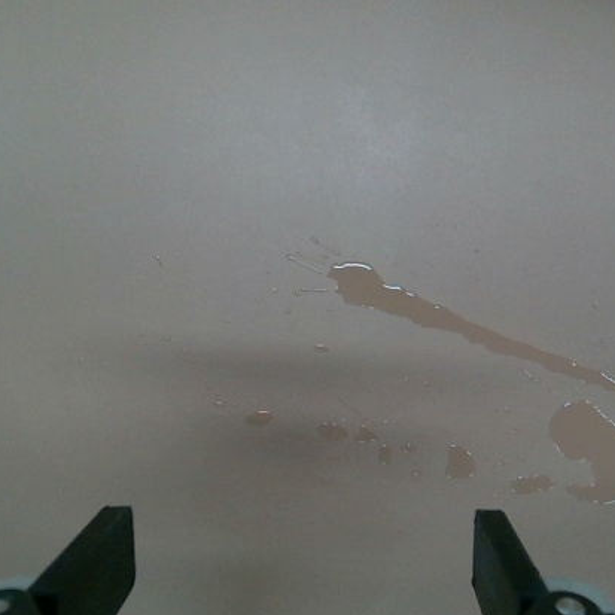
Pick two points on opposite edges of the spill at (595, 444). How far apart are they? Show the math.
Actual span ≈ 10.4 cm
Edges: (594, 406), (599, 503)
Apparent span = √((599 − 594)² + (503 − 406)²) = 97 px
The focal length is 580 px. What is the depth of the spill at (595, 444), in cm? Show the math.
Depth = focal length × actual span / apparent span = 580 × 10.4 / 97 = 62.2 cm
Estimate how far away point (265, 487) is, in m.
0.592
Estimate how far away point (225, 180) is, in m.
0.552
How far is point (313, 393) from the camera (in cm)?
58.0
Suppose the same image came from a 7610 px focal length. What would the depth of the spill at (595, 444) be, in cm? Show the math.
Depth = focal length × actual span / apparent span = 7610 × 10.4 / 97 = 815.9 cm
